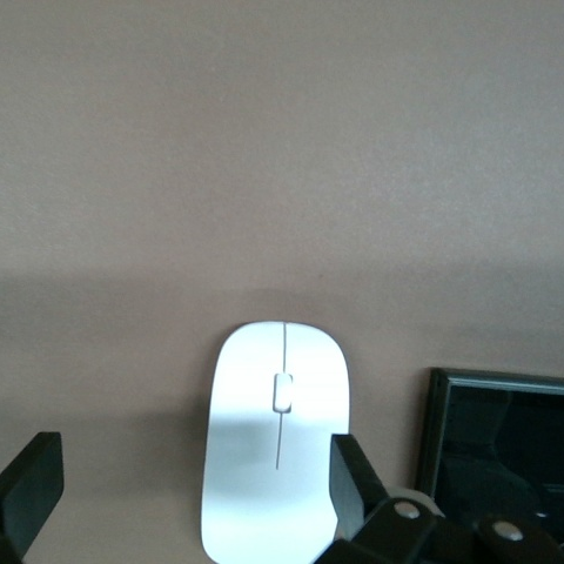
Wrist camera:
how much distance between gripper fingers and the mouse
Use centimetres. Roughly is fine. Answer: I'd put it at 4 centimetres.
